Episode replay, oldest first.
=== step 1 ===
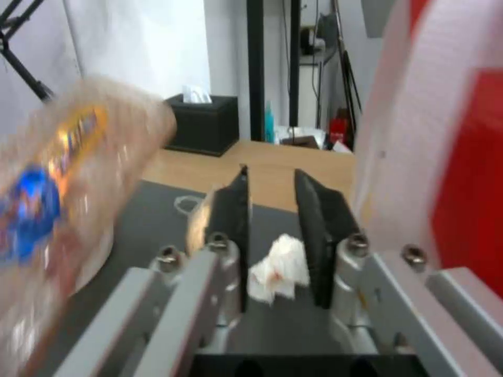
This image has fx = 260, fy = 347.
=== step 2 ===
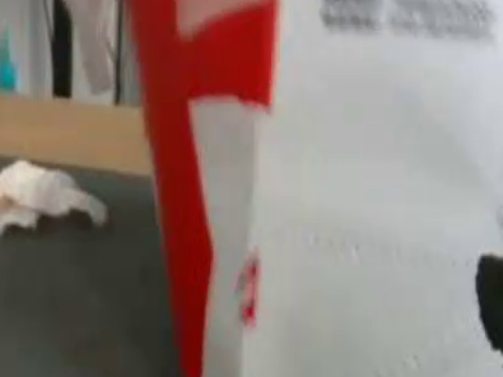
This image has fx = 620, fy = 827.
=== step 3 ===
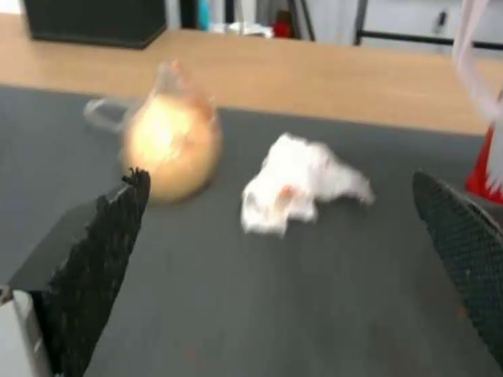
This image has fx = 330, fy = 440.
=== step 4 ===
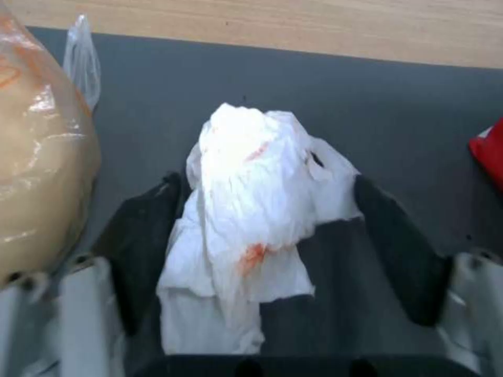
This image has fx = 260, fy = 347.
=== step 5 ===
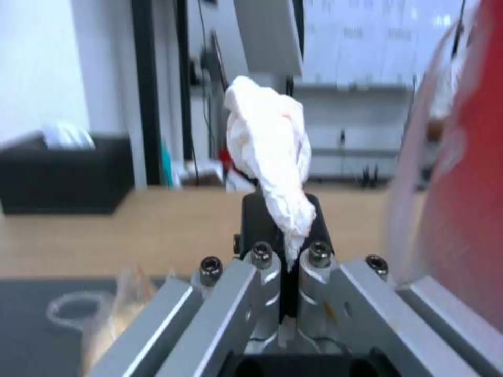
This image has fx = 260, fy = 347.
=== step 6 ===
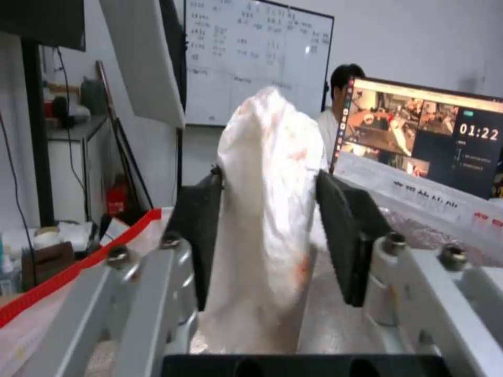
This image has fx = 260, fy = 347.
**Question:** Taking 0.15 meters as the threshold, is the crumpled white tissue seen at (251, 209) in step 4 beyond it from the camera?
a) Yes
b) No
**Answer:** b)

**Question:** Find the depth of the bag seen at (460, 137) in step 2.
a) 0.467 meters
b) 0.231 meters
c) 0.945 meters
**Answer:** b)

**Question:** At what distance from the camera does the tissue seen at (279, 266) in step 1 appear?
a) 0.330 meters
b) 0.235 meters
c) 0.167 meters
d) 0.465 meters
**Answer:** a)

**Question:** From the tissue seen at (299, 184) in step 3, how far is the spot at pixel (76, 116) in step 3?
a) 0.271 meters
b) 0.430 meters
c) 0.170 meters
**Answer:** a)

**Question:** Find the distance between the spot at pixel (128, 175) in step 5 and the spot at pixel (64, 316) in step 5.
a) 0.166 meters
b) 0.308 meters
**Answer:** b)

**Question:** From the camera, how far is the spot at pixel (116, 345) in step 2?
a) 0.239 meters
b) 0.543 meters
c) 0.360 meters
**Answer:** c)

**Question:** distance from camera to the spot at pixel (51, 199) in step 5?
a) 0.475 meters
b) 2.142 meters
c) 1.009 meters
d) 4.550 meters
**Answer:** a)

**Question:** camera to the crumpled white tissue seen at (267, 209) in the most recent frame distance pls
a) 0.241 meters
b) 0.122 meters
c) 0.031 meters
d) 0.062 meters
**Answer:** b)

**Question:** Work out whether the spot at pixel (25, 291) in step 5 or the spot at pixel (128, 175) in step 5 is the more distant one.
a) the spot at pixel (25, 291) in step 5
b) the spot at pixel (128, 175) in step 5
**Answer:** b)

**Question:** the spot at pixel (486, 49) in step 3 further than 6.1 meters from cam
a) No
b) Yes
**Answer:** a)

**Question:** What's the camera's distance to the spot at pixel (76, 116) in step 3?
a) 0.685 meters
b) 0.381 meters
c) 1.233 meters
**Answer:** b)

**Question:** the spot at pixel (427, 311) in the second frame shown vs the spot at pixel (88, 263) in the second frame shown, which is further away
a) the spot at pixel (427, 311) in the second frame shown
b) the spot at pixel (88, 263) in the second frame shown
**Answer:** b)

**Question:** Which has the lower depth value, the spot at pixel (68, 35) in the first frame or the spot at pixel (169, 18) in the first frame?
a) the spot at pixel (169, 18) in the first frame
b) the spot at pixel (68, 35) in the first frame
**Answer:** a)

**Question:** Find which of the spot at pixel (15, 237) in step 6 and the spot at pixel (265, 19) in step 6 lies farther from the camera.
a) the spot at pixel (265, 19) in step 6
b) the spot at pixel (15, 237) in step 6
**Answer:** a)

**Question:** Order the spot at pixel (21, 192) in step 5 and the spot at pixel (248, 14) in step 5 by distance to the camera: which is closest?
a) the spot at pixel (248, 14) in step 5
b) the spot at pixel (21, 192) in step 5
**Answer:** b)

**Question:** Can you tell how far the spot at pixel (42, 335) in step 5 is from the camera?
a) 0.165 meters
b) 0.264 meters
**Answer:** b)

